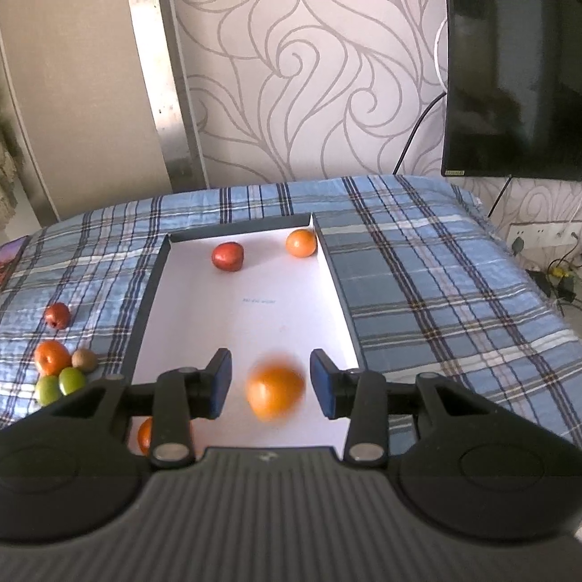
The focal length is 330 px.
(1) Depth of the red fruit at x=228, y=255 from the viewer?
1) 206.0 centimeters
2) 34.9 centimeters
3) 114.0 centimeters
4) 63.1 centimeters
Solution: 2)
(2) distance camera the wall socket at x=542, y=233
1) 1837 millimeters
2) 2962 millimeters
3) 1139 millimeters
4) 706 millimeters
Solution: 4)
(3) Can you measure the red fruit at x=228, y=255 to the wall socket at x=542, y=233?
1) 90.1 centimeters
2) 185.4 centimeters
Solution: 1)
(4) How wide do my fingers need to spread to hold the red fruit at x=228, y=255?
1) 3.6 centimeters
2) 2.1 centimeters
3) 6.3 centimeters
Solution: 1)
